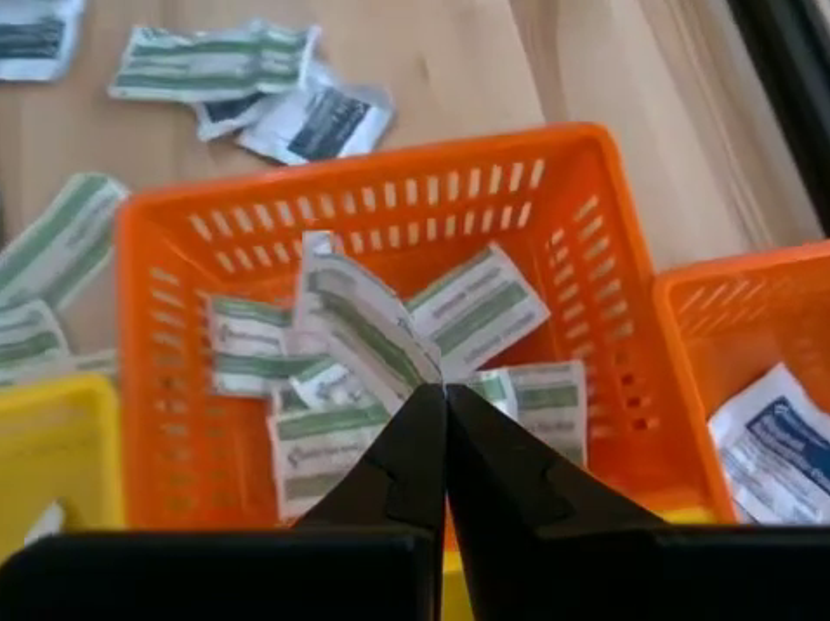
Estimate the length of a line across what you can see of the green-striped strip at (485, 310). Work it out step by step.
Actual size ≈ 3.6 cm
Endpoints: (439, 344), (521, 285)
Apparent size = √((521 − 439)² + (344 − 285)²) = 101 px
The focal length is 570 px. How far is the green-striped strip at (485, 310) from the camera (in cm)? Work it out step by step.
Distance from the camera = focal length × actual size / apparent size = 570 × 3.6 / 101 = 20.3 cm
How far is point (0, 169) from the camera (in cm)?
23.5
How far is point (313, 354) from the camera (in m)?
0.198
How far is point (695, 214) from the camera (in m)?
0.218
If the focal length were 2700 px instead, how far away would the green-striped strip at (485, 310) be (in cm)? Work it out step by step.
Distance from the camera = focal length × actual size / apparent size = 2700 × 3.6 / 101 = 96.2 cm
